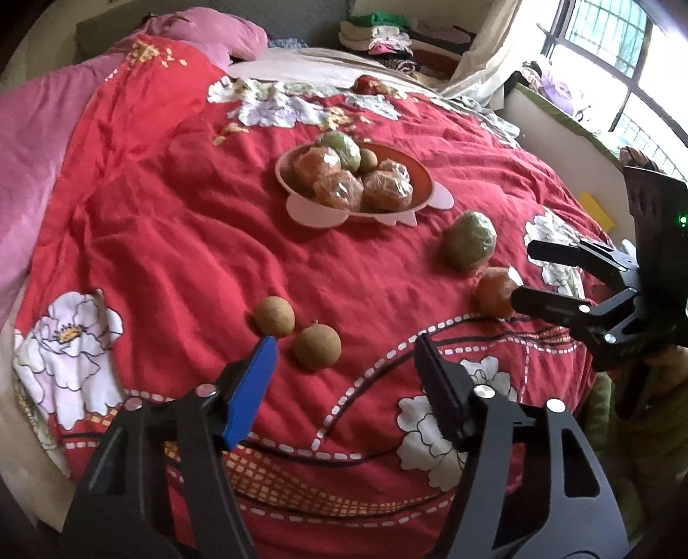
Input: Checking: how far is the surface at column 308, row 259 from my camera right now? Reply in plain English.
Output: The surface at column 308, row 259 sits about 179 mm away.
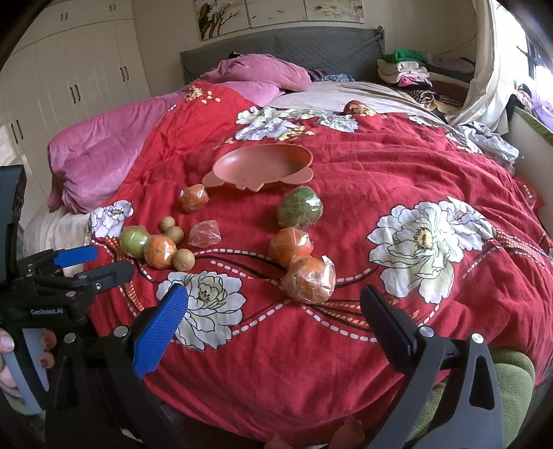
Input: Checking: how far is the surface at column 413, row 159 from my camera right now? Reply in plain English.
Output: The surface at column 413, row 159 sits about 280 mm away.
